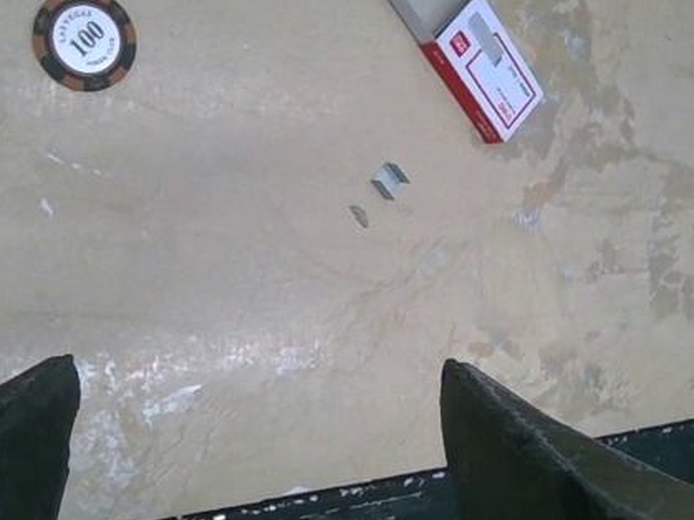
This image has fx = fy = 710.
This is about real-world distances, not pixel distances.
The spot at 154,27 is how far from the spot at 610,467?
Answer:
Roughly 25.7 centimeters.
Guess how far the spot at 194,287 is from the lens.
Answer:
Somewhere near 31.3 centimeters.
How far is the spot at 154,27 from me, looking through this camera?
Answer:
Close to 28.8 centimeters.
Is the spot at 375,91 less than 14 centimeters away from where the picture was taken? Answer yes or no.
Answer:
no
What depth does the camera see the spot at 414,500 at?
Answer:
Depth: 39.3 centimeters.
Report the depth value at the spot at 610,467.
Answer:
Roughly 9.2 centimeters.
